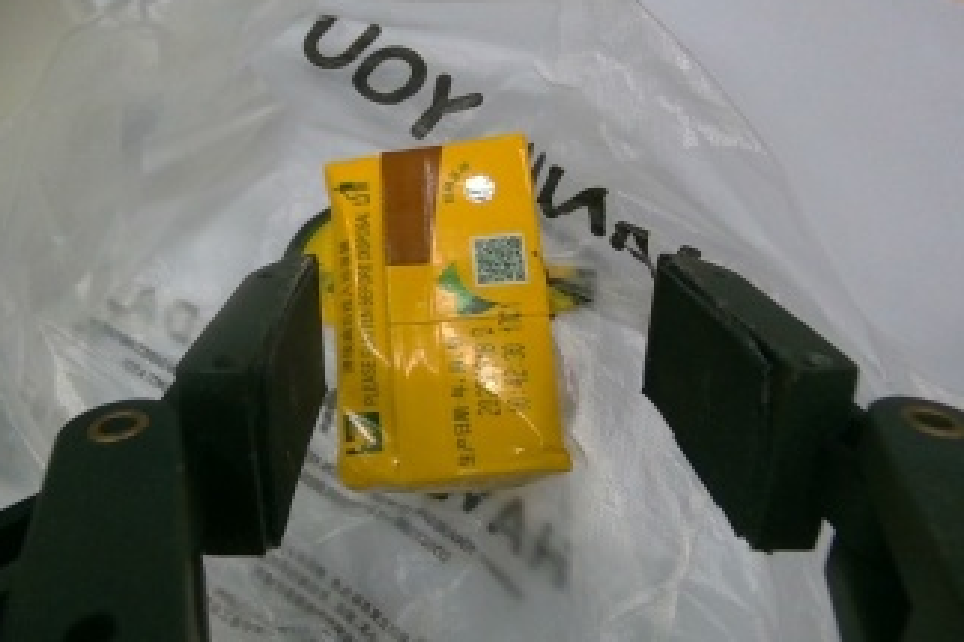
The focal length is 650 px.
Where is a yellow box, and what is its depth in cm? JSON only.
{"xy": [449, 401], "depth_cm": 11.1}
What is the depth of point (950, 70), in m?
0.234
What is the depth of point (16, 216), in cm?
20.9
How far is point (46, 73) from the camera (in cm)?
18.9
